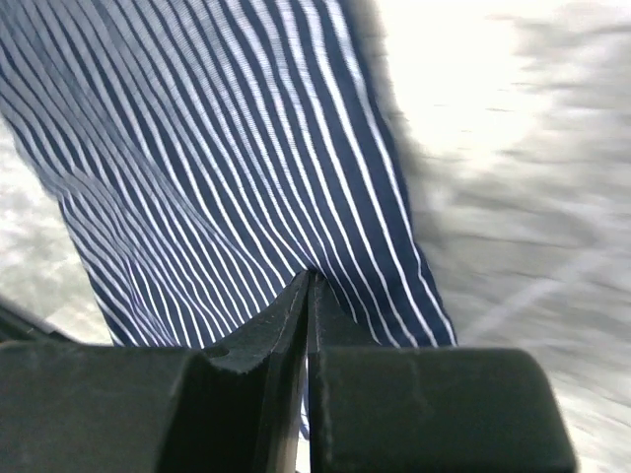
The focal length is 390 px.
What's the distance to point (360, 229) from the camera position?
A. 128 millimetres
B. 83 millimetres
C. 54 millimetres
A. 128 millimetres
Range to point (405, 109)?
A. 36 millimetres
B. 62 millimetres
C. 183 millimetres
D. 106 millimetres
D. 106 millimetres
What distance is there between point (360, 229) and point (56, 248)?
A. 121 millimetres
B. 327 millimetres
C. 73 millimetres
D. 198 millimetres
D. 198 millimetres
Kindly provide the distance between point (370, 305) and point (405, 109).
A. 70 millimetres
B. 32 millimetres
A. 70 millimetres
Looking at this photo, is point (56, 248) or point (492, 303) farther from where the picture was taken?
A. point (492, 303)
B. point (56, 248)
B. point (56, 248)
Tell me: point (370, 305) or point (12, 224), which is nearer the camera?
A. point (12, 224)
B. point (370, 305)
B. point (370, 305)
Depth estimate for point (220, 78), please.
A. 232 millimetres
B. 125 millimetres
B. 125 millimetres
